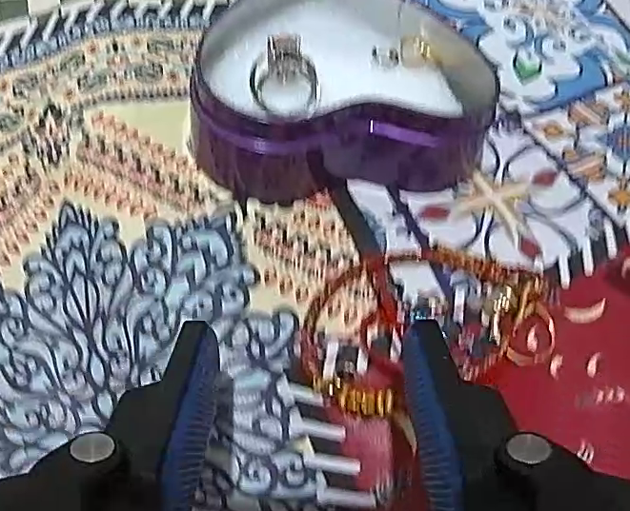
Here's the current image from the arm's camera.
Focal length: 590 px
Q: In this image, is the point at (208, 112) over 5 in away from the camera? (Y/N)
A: Y
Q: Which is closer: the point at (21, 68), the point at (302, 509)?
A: point at (302, 509)
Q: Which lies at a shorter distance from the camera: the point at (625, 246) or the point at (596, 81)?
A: point at (625, 246)
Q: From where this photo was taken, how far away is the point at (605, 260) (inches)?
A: 7.0
